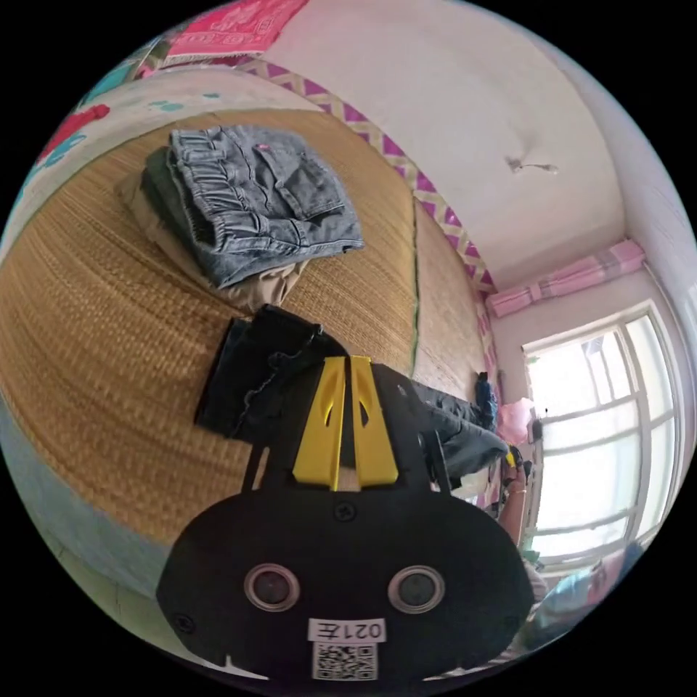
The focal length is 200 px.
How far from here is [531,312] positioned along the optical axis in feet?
7.94

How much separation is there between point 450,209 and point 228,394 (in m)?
3.16

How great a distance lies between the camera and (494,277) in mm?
2826

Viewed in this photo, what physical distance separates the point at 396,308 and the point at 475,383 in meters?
1.12

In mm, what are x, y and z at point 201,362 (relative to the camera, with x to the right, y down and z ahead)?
(-294, 14, 339)

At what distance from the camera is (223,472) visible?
0.31 m

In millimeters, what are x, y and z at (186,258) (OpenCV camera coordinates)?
(-331, -196, 304)

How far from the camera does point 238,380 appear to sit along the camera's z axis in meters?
0.36

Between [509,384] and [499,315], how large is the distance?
1195 mm

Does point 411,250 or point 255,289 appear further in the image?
point 411,250

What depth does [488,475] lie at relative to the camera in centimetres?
135.9

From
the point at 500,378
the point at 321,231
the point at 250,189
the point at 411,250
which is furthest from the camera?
the point at 500,378

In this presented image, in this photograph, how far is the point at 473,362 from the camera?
5.170ft

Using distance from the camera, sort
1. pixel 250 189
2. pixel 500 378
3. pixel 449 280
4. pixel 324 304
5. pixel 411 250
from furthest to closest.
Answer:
pixel 500 378, pixel 449 280, pixel 411 250, pixel 324 304, pixel 250 189

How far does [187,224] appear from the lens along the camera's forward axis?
8.76 inches

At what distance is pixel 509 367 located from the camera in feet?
7.96

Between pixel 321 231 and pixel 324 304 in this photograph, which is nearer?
pixel 321 231

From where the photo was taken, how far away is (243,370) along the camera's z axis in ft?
1.19

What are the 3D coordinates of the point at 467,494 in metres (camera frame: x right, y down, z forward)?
(0.749, 0.896, 1.007)

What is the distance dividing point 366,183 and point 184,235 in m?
1.34

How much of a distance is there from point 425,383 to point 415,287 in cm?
52.6

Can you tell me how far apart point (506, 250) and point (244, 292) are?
3.60 meters
